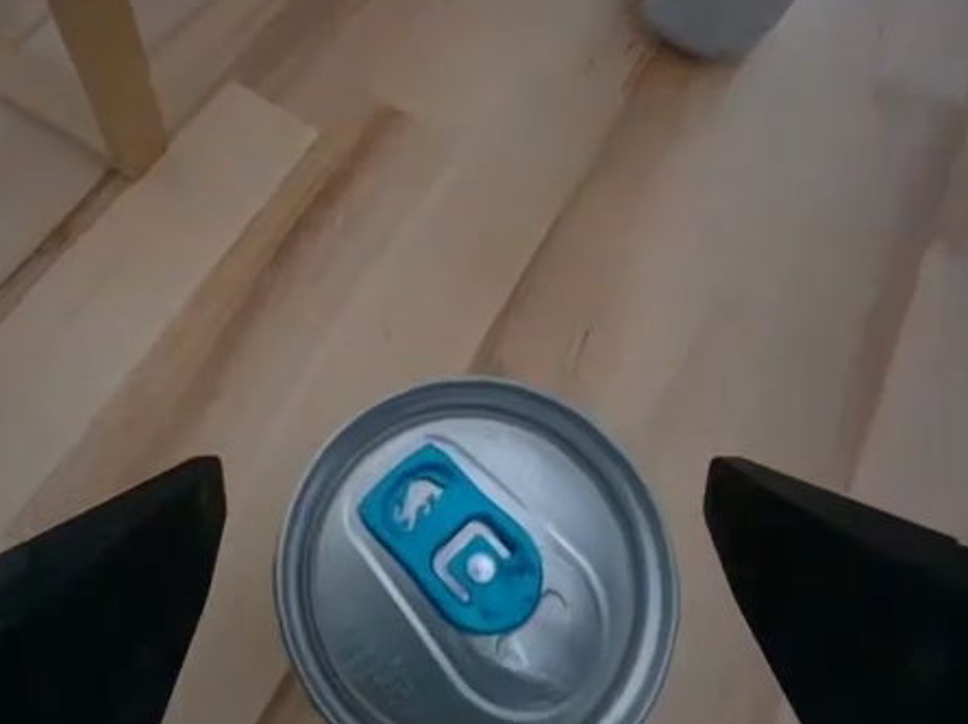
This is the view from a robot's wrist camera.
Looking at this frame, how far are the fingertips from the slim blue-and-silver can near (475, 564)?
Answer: 19 millimeters.
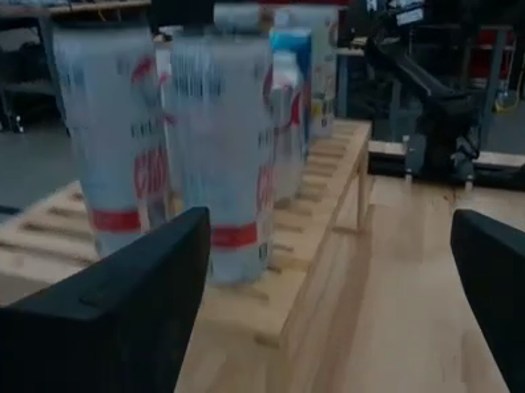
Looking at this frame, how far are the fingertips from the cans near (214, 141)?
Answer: 147 millimeters.
